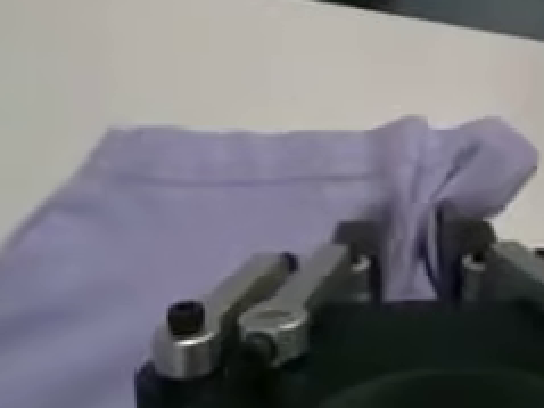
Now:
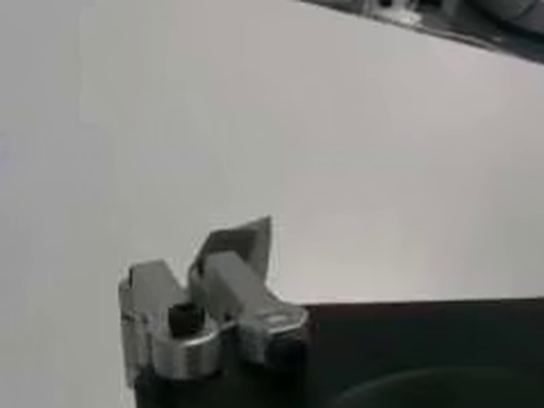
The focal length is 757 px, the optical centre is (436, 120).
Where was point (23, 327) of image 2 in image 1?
out of view
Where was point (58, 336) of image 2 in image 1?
out of view
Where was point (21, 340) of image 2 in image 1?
out of view
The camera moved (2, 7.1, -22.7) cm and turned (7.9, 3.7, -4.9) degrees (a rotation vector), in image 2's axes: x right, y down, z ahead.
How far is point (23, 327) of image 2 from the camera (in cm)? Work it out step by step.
Same point in image 1: out of view, so can't triangulate
Estimated depth ≈ 29.6 cm
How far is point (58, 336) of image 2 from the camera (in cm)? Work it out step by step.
Same point in image 1: out of view, so can't triangulate
Estimated depth ≈ 29.5 cm
